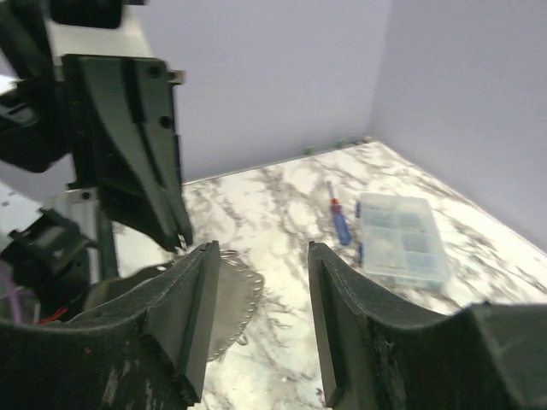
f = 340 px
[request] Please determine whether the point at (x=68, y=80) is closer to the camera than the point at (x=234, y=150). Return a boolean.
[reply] true
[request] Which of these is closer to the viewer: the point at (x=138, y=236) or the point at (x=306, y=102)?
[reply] the point at (x=138, y=236)
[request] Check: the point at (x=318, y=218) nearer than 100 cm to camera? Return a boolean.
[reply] true
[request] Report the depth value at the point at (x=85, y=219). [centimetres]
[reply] 66.5 cm
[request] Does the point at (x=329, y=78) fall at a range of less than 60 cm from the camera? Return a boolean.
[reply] false
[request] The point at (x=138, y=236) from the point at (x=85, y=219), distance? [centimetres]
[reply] 13.1 cm
